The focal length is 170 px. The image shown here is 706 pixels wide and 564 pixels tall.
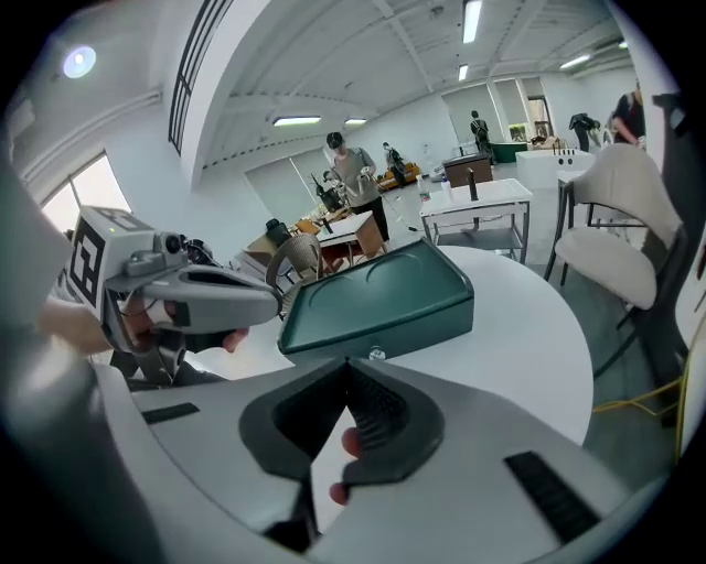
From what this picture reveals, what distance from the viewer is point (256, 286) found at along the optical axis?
0.459 ft

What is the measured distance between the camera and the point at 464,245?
43.38 inches

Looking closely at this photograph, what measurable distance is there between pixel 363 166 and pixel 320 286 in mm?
2076

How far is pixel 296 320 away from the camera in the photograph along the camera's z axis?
9.68 inches

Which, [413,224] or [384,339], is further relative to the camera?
[413,224]

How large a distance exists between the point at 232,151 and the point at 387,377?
453.0 centimetres

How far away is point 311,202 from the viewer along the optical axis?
4.885 metres

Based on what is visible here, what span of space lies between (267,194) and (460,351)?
188.09 inches

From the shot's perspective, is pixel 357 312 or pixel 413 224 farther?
pixel 413 224

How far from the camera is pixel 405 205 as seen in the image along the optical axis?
357.3cm

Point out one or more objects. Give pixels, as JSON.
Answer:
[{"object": "small latch", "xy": [377, 356]}]

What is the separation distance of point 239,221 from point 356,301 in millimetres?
4068

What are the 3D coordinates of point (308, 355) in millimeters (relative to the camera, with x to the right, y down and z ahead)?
(-55, 101, 203)

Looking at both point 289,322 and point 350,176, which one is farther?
point 350,176

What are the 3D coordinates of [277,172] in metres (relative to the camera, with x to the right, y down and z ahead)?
(-2.027, -2.938, 3.946)

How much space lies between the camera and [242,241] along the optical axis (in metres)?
3.236

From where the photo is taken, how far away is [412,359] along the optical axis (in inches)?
7.61

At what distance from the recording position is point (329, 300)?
253mm
